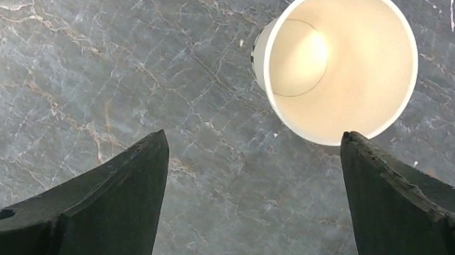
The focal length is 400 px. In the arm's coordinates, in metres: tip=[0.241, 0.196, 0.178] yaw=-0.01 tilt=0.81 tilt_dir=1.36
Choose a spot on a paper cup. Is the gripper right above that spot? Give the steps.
Paper cup: pixel (335, 54)
Spot straight below the gripper: (210, 94)
Gap right in the image ≈ 0.096 m
Gap up in the image ≈ 0.032 m
Image right, in the arm's axes = (cos(yaw), sin(yaw)) = (cos(-0.01), sin(-0.01)) = (1.000, -0.010)
Image up, in the arm's axes = (-sin(yaw), cos(yaw)) = (0.010, 1.000)
Move = gap right × image right + gap up × image up = 0.096 × (1.000, -0.010) + 0.032 × (0.010, 1.000) = (0.096, 0.031) m
Target = tip + move = (0.241, 0.196) + (0.096, 0.031) = (0.337, 0.227) m
Distance to move = √(0.096² + 0.031²) = 0.101 m
Lined up (within 0.02 m)? 0.101 ≥ 0.02, so no
